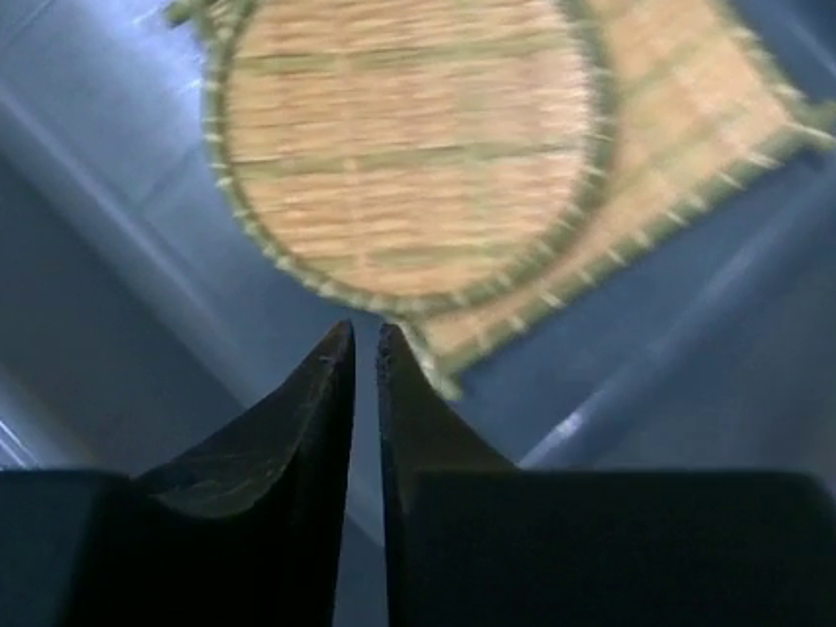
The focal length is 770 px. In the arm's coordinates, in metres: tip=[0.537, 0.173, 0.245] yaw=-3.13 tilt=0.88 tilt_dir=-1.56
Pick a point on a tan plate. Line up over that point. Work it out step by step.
Tan plate: at (409, 108)
Spot straight below the gripper: (388, 282)
Error right in the picture ≈ 0.009 m
Error up in the picture ≈ 0.082 m
Picture right, in the arm's axes = (cos(yaw), sin(yaw)) = (cos(-3.13), sin(-3.13)) = (-1.000, -0.012)
Picture up, in the arm's axes = (-sin(yaw), cos(yaw)) = (0.012, -1.000)
Move = error right × picture right + error up × picture up = 0.009 × (-1.000, -0.012) + 0.082 × (0.012, -1.000) = (-0.008, -0.082) m
Target = tip + move = (0.537, 0.173) + (-0.008, -0.082) = (0.529, 0.091) m
Length of the move = √((-0.008)² + (-0.082)²) = 0.082 m
Lined up before the move (within 0.02 m)? 0.082 ≥ 0.02, so no
